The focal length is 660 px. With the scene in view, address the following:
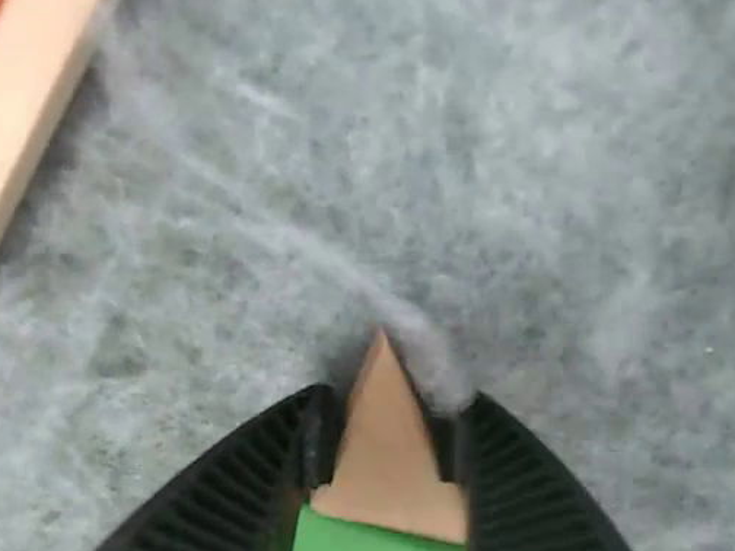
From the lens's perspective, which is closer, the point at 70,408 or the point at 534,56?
the point at 534,56

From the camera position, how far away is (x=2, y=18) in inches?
3.58

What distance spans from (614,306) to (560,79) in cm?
4.1

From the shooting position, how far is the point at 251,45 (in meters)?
0.101

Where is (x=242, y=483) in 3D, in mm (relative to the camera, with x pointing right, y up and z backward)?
(-19, -31, -98)

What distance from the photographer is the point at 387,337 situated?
0.116 metres

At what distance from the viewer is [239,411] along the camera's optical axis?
12.3cm

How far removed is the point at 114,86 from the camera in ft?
0.336

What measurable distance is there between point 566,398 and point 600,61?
2.34 inches

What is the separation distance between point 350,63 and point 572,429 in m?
0.078

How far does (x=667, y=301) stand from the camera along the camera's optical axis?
0.115 m

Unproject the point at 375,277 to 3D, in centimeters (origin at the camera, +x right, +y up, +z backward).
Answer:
(0.1, 0.0, -11.3)

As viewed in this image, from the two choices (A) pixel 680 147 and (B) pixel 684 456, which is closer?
(A) pixel 680 147

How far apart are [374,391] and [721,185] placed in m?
0.067

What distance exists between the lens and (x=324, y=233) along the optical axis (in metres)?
0.111

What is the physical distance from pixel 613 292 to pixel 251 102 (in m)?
0.069

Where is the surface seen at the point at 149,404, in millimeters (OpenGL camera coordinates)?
(-40, -24, -122)

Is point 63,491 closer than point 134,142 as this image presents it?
No

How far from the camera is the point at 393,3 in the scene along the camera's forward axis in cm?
9.9

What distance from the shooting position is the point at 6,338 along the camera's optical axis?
0.117 meters
